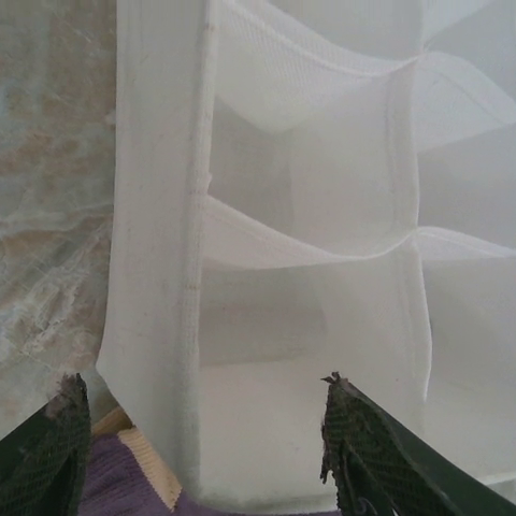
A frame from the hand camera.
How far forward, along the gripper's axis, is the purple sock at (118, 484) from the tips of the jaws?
Approx. 36 mm.
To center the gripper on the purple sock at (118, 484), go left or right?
Left.
